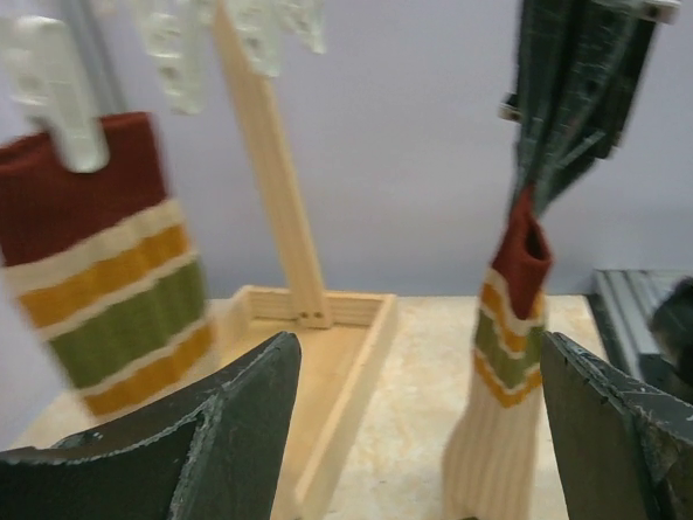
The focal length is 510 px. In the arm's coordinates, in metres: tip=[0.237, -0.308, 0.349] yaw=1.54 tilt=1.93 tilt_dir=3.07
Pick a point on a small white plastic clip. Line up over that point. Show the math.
Small white plastic clip: pixel (258, 22)
Where the gripper would land: below the picture
Offset right in the picture ≈ -0.085 m
Offset up in the picture ≈ 0.210 m
Picture right, in the arm's axes = (cos(yaw), sin(yaw)) = (cos(1.54), sin(1.54)) = (0.031, 1.000)
Picture up, in the arm's axes = (-sin(yaw), cos(yaw)) = (-1.000, 0.031)
Move = offset right * picture right + offset up * picture up = -0.085 * (0.031, 1.000) + 0.210 * (-1.000, 0.031) = (-0.213, -0.078) m
New position = tip + move = (0.237, -0.308) + (-0.213, -0.078) = (0.024, -0.386) m
Length of the move = sqrt((-0.213)^2 + (-0.078)^2) = 0.227 m
Lined up before the move (within 0.02 m)? 0.227 >= 0.02, so no
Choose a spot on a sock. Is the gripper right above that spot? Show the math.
Sock: pixel (101, 256)
Where the gripper would land: below the picture
Offset right in the picture ≈ -0.129 m
Offset up in the picture ≈ 0.063 m
Picture right, in the arm's axes = (cos(yaw), sin(yaw)) = (cos(1.54), sin(1.54)) = (0.031, 1.000)
Picture up, in the arm's axes = (-sin(yaw), cos(yaw)) = (-1.000, 0.031)
Move = offset right * picture right + offset up * picture up = -0.129 * (0.031, 1.000) + 0.063 * (-1.000, 0.031) = (-0.067, -0.127) m
New position = tip + move = (0.237, -0.308) + (-0.067, -0.127) = (0.170, -0.435) m
Length of the move = sqrt((-0.067)^2 + (-0.127)^2) = 0.144 m
Lined up (within 0.02 m)? 0.144 >= 0.02, so no
